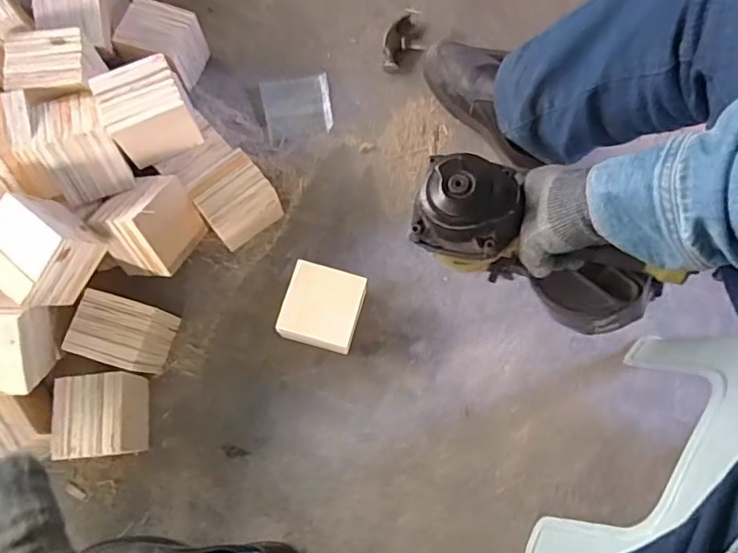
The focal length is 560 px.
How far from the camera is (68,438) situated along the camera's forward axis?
655 millimetres

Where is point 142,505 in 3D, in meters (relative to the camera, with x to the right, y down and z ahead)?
(-0.294, 0.297, 0.731)

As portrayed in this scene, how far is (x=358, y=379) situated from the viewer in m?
0.76

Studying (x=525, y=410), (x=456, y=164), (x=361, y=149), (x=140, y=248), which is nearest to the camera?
(x=456, y=164)

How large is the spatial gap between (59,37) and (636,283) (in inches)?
28.98

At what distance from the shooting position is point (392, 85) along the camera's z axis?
0.88m

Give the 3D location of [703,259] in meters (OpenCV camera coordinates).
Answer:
(0.248, -0.013, 0.416)

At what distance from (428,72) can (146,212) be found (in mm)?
463

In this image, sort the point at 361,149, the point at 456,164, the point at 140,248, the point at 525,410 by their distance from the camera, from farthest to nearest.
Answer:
the point at 361,149
the point at 525,410
the point at 140,248
the point at 456,164

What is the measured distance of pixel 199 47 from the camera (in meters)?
0.82

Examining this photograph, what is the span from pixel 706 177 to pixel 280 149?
611 millimetres

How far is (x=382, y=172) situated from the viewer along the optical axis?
0.84 metres

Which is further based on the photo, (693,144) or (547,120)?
(547,120)

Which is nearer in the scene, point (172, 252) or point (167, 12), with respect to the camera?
point (172, 252)

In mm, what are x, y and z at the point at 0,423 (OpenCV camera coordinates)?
(-436, 174, 667)

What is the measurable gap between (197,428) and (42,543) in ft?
1.88

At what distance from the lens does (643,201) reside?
0.43m

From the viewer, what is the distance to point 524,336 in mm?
778

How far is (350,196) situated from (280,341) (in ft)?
0.77

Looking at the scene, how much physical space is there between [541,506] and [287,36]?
776 mm

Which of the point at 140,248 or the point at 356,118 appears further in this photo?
the point at 356,118

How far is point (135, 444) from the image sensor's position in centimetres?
73.6

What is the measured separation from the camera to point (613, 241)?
456mm
